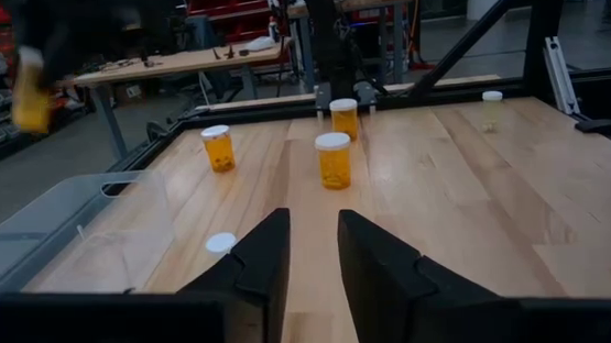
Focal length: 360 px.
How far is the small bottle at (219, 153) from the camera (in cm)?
57.6
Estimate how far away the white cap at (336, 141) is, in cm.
46.6
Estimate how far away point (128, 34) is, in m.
0.299
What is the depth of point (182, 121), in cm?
81.0
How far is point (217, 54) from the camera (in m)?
2.272
